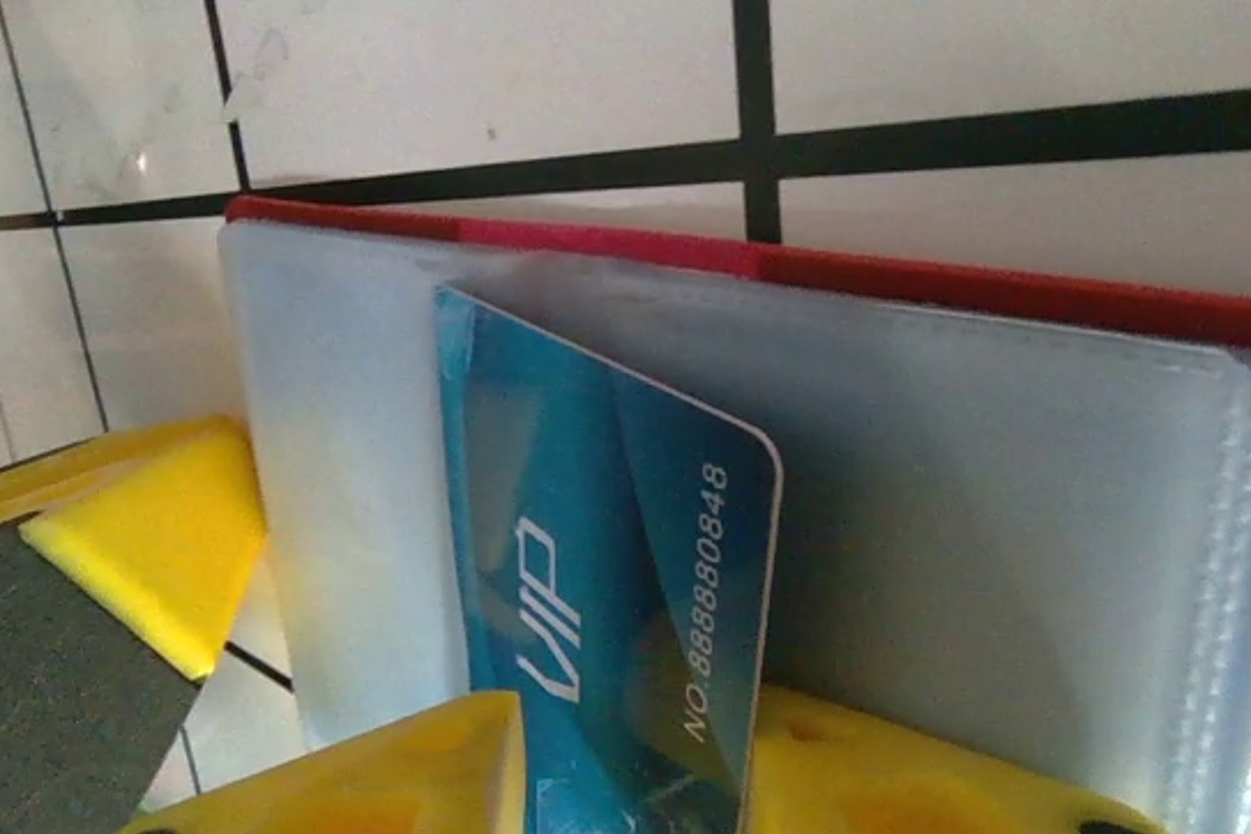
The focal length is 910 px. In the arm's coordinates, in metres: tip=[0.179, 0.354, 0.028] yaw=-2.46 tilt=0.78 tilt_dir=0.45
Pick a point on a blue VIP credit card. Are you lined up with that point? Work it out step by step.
Blue VIP credit card: at (602, 531)
Where the gripper would land if lowered vertically: (620, 737)
Offset right in the image ≈ 0.001 m
Offset up in the image ≈ 0.025 m
Image right, in the arm's axes = (cos(yaw), sin(yaw)) = (cos(-2.46), sin(-2.46)) = (-0.777, -0.630)
Image up, in the arm's axes = (-sin(yaw), cos(yaw)) = (0.630, -0.777)
Move = offset right · image right + offset up · image up = 0.001 · (-0.777, -0.630) + 0.025 · (0.630, -0.777) = (0.015, -0.020) m
Goal = tip + move = (0.179, 0.354) + (0.015, -0.020) = (0.194, 0.334) m
Length of the move = √(0.015² + (-0.020)²) = 0.025 m
Lined up (within 0.02 m)? 0.025 ≥ 0.02, so no
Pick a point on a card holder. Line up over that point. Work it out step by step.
Card holder: at (1017, 289)
Where the gripper would land if lowered vertically: (620, 737)
Offset right in the image ≈ 0.028 m
Offset up in the image ≈ 0.047 m
Image right, in the arm's axes = (cos(yaw), sin(yaw)) = (cos(-2.46), sin(-2.46)) = (-0.777, -0.630)
Image up, in the arm's axes = (-sin(yaw), cos(yaw)) = (0.630, -0.777)
Move = offset right · image right + offset up · image up = 0.028 · (-0.777, -0.630) + 0.047 · (0.630, -0.777) = (0.008, -0.054) m
Goal = tip + move = (0.179, 0.354) + (0.008, -0.054) = (0.187, 0.300) m
Length of the move = √(0.008² + (-0.054)²) = 0.055 m
Lined up before moving (within 0.02 m)? 0.055 ≥ 0.02, so no
